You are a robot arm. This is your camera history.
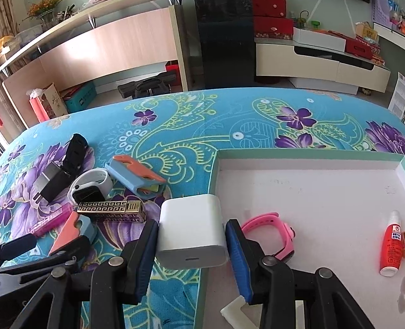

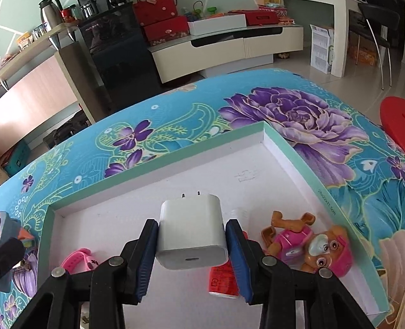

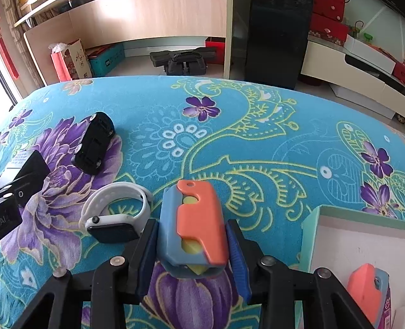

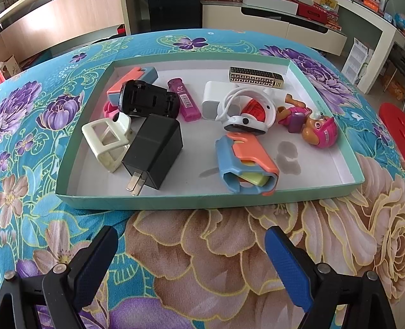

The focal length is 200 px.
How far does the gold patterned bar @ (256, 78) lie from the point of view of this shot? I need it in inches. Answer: The camera's distance to the gold patterned bar @ (256, 78) comes out to 10.0 inches.
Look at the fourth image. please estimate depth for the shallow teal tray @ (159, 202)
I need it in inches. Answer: In camera coordinates, the shallow teal tray @ (159, 202) has a depth of 5.6 inches.
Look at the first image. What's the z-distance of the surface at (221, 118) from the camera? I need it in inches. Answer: The distance from the camera to the surface at (221, 118) is 11.4 inches.
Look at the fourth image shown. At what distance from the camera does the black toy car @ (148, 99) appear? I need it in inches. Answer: In camera coordinates, the black toy car @ (148, 99) has a depth of 7.0 inches.
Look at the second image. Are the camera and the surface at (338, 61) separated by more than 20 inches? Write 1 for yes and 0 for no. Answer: 1
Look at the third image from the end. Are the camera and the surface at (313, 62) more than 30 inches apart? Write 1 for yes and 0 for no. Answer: 1
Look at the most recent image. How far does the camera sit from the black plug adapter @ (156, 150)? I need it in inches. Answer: Relative to the camera, the black plug adapter @ (156, 150) sits at a depth of 5.7 inches.
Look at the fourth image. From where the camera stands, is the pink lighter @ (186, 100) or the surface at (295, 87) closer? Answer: Comparing the pink lighter @ (186, 100) with the surface at (295, 87), the nearer to the camera is the pink lighter @ (186, 100).
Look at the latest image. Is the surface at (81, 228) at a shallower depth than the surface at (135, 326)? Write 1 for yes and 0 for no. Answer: 0
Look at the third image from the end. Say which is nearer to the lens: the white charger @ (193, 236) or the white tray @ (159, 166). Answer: Between the white charger @ (193, 236) and the white tray @ (159, 166), the lens is nearest to the white charger.
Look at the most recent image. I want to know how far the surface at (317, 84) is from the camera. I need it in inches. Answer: From where the picture was taken, the surface at (317, 84) is about 11.1 inches away.
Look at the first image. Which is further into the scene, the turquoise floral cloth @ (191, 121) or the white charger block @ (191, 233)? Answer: Given the turquoise floral cloth @ (191, 121) and the white charger block @ (191, 233), the farther one from the lens is the turquoise floral cloth.
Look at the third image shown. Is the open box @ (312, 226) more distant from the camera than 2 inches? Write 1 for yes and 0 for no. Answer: 1
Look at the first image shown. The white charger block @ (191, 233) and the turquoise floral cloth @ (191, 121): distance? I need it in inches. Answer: The actual distance between the white charger block @ (191, 233) and the turquoise floral cloth @ (191, 121) is close to 8.5 inches.
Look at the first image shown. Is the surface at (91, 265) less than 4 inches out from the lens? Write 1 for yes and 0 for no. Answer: 0
